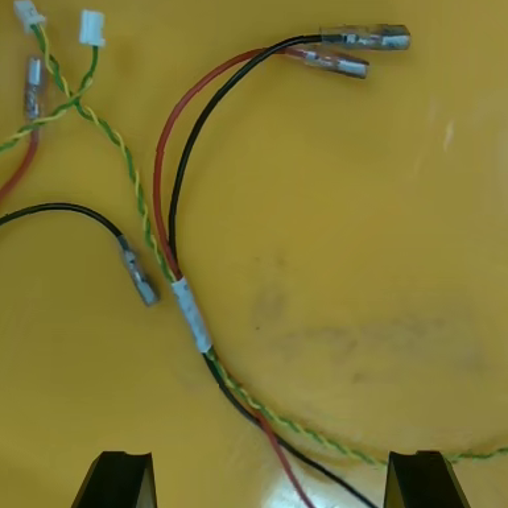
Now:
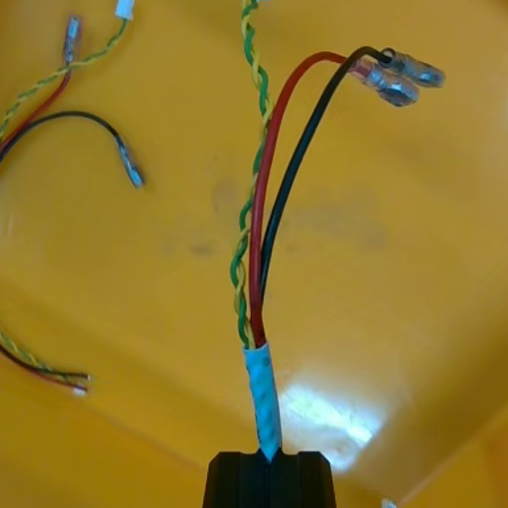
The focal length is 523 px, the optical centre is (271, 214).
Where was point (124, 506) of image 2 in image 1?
out of view
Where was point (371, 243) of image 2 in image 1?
[467, 365]
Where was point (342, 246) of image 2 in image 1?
[428, 371]
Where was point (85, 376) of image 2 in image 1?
out of view
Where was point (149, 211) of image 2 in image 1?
[165, 336]
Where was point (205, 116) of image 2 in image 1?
[244, 206]
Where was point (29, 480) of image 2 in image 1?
out of view
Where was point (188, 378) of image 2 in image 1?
out of view
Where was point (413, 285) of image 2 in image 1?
out of view
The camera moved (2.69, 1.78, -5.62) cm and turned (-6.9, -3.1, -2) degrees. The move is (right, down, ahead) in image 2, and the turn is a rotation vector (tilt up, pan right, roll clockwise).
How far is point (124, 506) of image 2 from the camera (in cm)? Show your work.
Same point in image 1: out of view, so can't triangulate
Depth by eye ≈ 23.8 cm
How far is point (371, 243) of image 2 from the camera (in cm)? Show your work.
Same point in image 1: (467, 365)
Lens distortion: small
Corrected for the turn = (467, 365) rotated by (6.9, 3.1, 2) degrees = (490, 308)
Parallax in x = 490 - 371 = 119 px
Pixels from centre = 490 - 271 = 219 px
Depth = (focal length × move right - pixels from centre × move ahead) / parallax = (523 × 2.69 - 219 × (-5.62)) / 119 = (1406.87 - (-1230.78)) / 119 = 2637.65 / 119 = 22.2 cm
